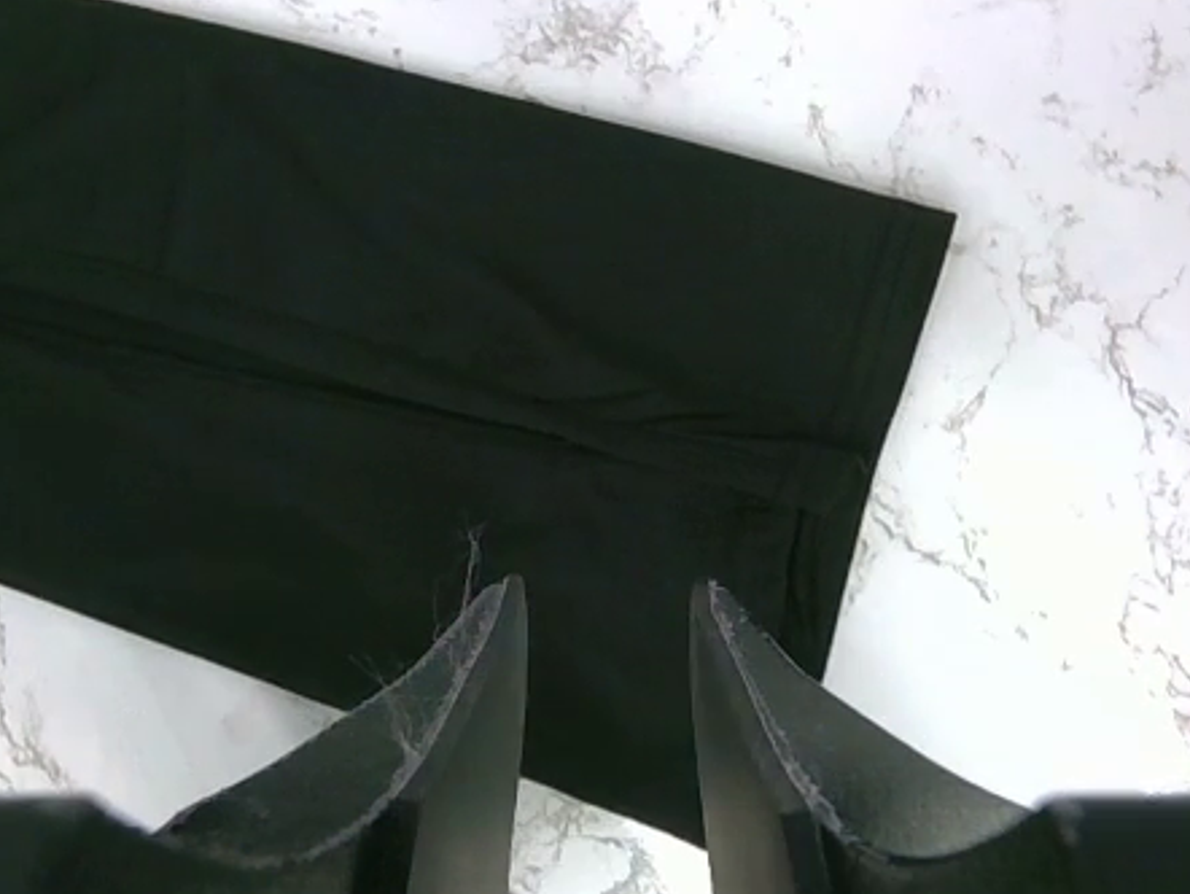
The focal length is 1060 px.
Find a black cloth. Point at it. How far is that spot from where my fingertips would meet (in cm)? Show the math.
Where the fingertips would meet: at (603, 610), depth ≈ 14.9 cm
Black cloth: at (230, 340), depth ≈ 38.1 cm
Forward = object depth − fingertip depth = 38.1 − 14.9 = 23.2 cm
Right of the fingertips ≈ -13.8 cm
Down from the fingertips ≈ -6.5 cm
Distance = √(forward² + right² + down²) = √(23.2² + (-13.8)² + (-6.5)²) = 27.8 cm
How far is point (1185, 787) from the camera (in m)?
0.31
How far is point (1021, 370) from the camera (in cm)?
32.0
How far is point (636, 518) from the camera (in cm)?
34.4
